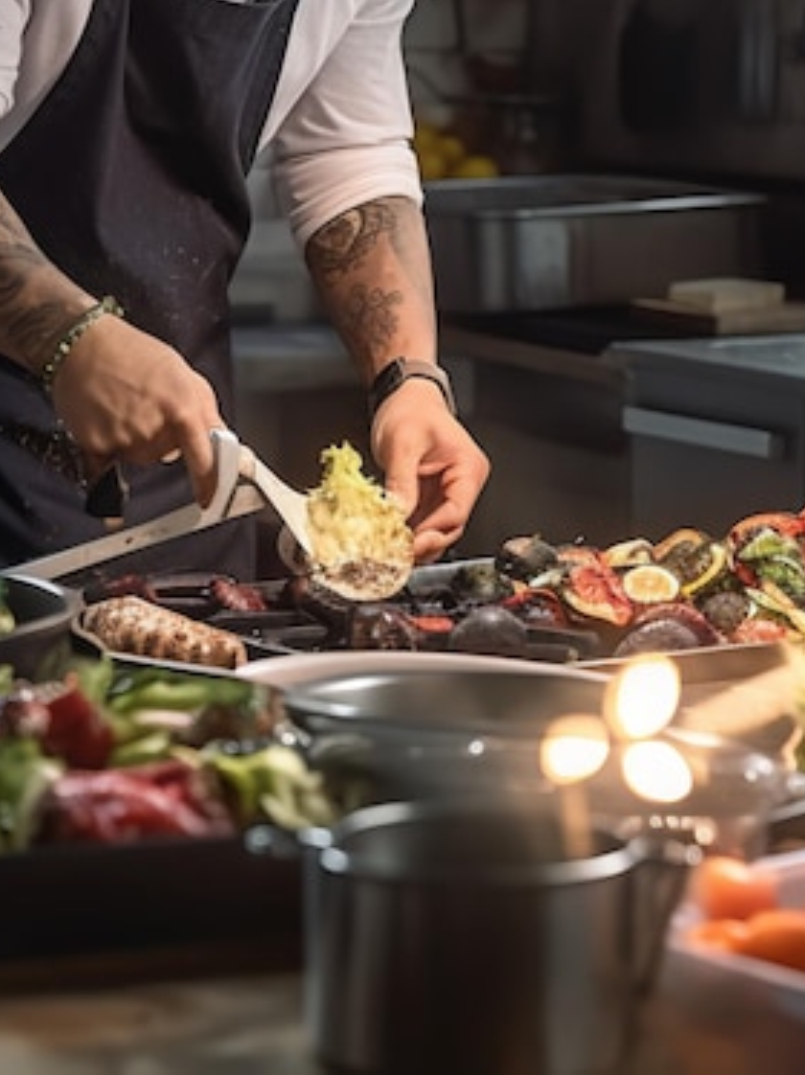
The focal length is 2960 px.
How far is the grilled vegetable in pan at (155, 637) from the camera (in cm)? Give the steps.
Edges: (81, 616), (246, 649)
Real span ≈ 13.5 cm
Span in the image = √((246 - 81)² + (649 - 616)²) = 168 px
Depth = focal length · real span / span in the image = 2960 · 13.5 / 168 = 237.9 cm
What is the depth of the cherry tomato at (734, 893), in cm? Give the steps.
Edges: (691, 889), (776, 889)
Real span ≈ 4.8 cm
Span in the image = 776 - 691 = 85 px
Depth = focal length · real span / span in the image = 2960 · 4.8 / 85 = 167.2 cm
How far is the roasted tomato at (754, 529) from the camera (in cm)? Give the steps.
Edges: (727, 535), (798, 531)
Real span ≈ 6.9 cm
Span in the image = √((798 - 727)² + (535 - 531)²) = 71 px
Depth = focal length · real span / span in the image = 2960 · 6.9 / 71 = 287.7 cm
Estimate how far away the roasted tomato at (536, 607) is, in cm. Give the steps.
Edges: (503, 607), (565, 612)
Real span ≈ 5.6 cm
Span in the image = √((565 - 503)² + (612 - 607)²) = 62 px
Depth = focal length · real span / span in the image = 2960 · 5.6 / 62 = 267.4 cm
